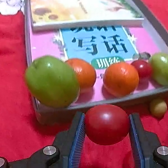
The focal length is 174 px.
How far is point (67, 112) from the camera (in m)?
0.159
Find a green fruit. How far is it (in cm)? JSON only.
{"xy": [52, 81], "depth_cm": 13.5}
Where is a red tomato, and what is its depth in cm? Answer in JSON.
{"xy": [107, 124], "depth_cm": 10.6}
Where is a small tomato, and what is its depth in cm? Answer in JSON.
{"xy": [142, 68], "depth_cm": 22.0}
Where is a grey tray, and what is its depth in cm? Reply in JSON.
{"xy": [135, 98], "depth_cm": 18.5}
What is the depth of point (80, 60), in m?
0.189
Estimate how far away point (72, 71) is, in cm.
15.3
